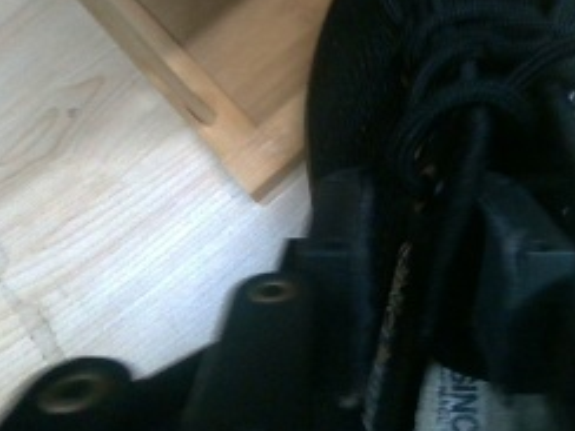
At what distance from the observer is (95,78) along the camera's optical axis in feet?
0.823

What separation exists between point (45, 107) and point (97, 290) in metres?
0.093

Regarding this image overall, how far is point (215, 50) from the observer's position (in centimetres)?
23.1

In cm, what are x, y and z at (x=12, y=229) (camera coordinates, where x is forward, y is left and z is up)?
(24.1, 11.7, -0.6)

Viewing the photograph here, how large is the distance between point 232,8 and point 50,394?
8.10 inches

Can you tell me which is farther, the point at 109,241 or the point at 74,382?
the point at 109,241

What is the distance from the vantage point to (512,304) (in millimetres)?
76

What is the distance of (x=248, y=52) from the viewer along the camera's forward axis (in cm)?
22.7

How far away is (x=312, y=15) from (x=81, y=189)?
0.126 metres

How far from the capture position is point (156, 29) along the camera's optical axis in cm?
23.9

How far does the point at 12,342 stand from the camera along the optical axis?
0.746ft

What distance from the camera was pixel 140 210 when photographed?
0.227 m

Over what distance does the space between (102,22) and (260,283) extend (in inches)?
8.35

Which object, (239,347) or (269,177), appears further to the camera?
(269,177)

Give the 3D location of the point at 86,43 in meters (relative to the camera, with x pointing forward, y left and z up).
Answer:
(0.258, 0.094, 0.082)

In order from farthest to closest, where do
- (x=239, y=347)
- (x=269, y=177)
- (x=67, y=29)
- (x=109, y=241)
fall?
(x=67, y=29) > (x=109, y=241) > (x=269, y=177) > (x=239, y=347)

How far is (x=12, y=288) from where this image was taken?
0.234 metres
